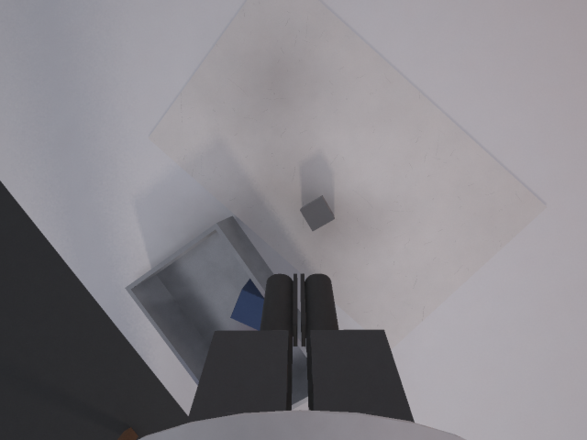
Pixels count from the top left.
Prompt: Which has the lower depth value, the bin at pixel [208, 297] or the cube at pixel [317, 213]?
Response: the cube

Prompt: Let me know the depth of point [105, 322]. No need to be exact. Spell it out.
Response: one thousand three hundred ten millimetres

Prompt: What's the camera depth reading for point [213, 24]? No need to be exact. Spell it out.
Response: three hundred forty-three millimetres

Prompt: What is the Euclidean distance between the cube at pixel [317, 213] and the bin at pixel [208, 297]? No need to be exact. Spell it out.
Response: one hundred eighty-three millimetres

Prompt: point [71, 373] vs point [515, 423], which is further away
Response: point [71, 373]

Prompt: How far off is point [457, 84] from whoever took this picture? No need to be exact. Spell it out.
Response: three hundred twenty-three millimetres

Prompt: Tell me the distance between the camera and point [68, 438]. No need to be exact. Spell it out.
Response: one thousand four hundred thirty-three millimetres

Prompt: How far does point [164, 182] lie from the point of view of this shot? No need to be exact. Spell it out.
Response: three hundred seventy-nine millimetres

